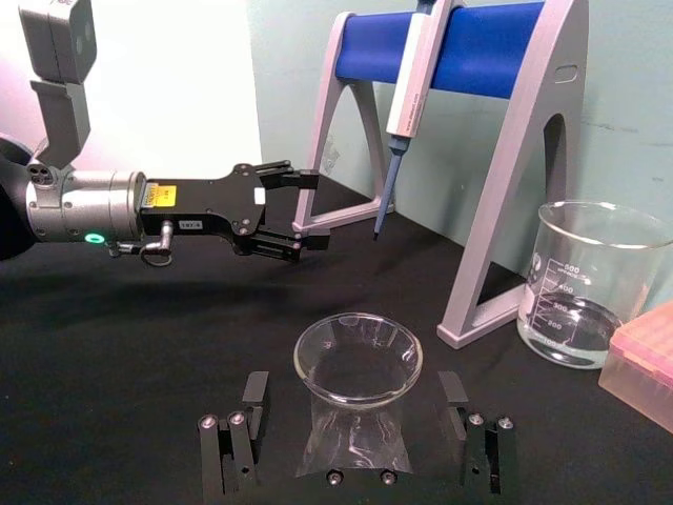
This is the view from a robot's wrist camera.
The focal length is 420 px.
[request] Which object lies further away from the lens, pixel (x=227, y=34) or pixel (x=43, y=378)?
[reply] pixel (x=227, y=34)
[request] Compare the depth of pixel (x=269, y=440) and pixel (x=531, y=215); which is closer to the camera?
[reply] pixel (x=269, y=440)
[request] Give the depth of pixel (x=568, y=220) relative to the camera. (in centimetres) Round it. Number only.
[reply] 37
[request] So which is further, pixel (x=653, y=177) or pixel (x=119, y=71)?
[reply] pixel (x=119, y=71)
